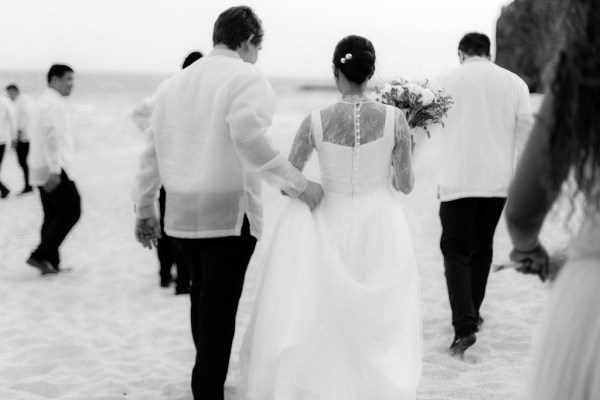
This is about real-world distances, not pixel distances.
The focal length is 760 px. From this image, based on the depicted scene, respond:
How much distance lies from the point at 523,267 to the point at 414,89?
2.73m

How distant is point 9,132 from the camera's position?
1428 cm

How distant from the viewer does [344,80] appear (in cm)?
413

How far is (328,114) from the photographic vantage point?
4.11 meters

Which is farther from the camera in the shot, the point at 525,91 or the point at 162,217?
the point at 162,217

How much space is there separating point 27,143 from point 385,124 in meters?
11.5

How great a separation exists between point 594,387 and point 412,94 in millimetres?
3031

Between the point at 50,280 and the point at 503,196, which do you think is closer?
the point at 503,196

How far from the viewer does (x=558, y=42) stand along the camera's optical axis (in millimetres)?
1745

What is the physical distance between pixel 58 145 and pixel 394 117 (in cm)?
445

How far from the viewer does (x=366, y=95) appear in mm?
4234

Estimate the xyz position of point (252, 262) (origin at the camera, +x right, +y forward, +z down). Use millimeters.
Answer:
(-545, 8727, 717)

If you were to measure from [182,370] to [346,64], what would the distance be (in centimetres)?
231

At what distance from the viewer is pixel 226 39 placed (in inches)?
154

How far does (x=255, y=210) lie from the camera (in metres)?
3.98

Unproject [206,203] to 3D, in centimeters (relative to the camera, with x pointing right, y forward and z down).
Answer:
(-48, 388, 2)

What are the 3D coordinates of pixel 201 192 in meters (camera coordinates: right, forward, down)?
(-0.50, 3.89, -0.04)

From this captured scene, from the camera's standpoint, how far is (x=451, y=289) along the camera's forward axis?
5324 millimetres

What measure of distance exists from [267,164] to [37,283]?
180 inches

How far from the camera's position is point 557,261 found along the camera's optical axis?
197 cm

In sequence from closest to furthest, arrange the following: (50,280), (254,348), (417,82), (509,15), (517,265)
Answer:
(517,265) → (254,348) → (417,82) → (50,280) → (509,15)

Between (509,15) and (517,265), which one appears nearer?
(517,265)

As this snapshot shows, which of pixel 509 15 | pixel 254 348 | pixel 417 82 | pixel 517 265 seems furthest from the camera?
pixel 509 15
